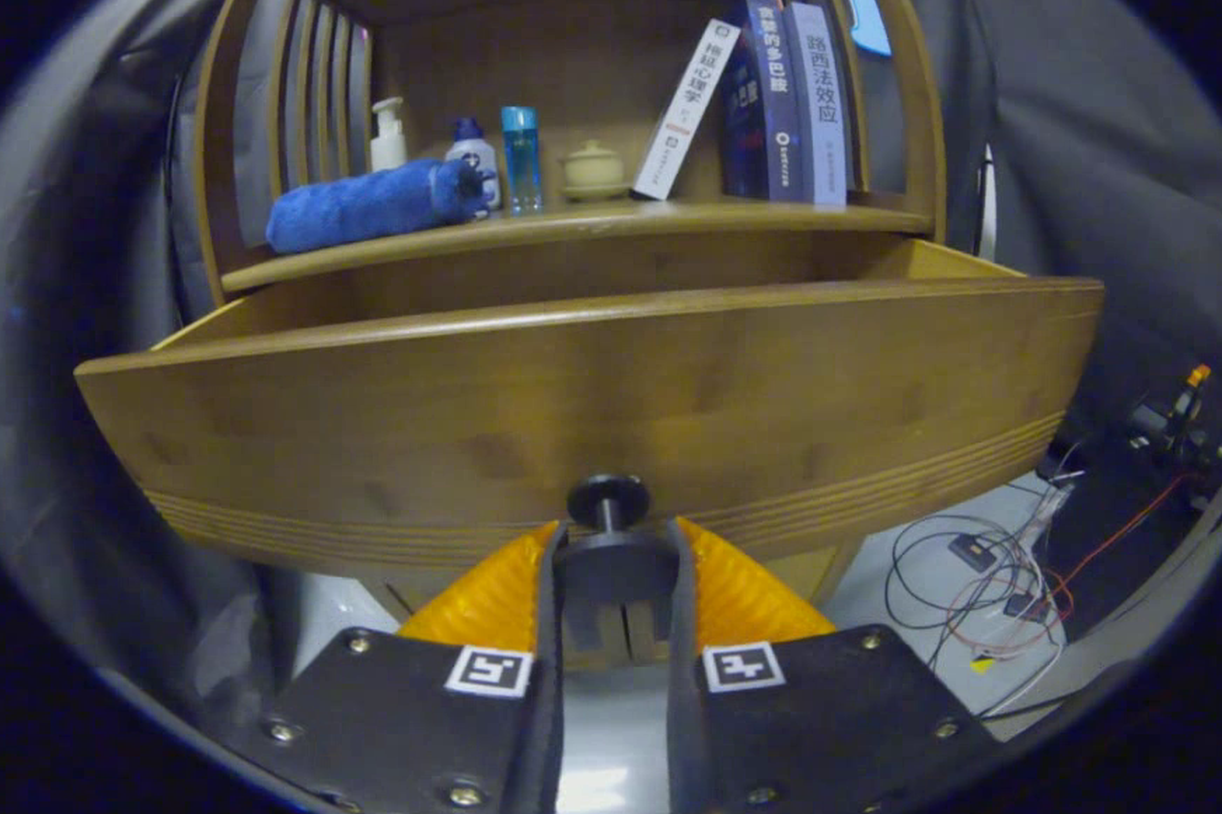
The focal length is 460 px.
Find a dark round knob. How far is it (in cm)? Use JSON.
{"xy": [607, 500], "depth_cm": 14.0}
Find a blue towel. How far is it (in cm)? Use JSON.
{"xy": [402, 199], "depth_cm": 28.3}
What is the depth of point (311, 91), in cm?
30.3
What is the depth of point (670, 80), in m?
0.512
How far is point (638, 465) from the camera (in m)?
0.144
